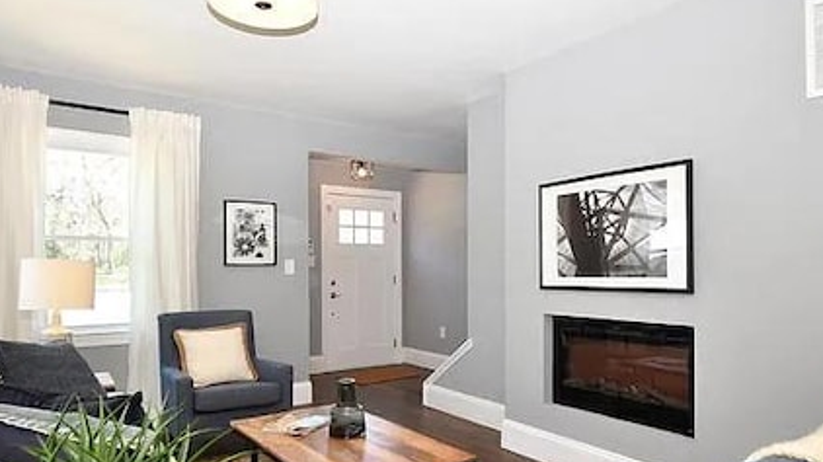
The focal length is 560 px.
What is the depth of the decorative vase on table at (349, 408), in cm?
256.2
